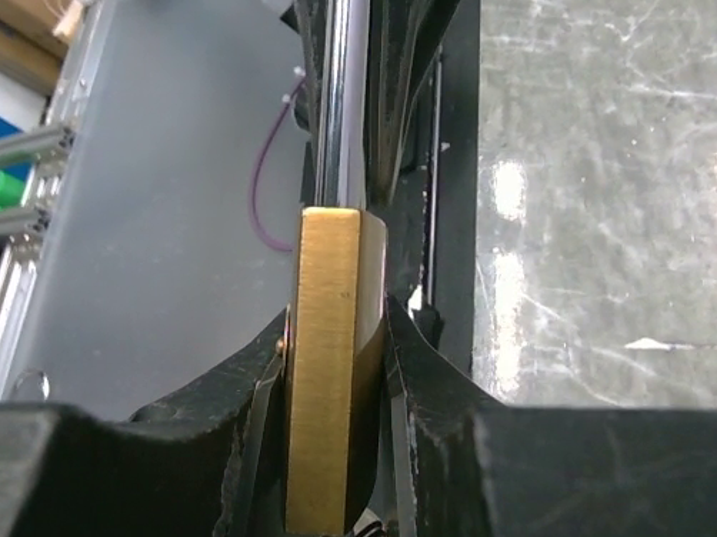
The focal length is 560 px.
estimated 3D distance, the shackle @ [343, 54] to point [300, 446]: 3 in
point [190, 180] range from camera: 24 in
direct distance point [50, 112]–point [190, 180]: 14 in
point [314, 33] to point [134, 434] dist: 4 in
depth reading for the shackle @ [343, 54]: 4 in
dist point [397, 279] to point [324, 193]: 14 in
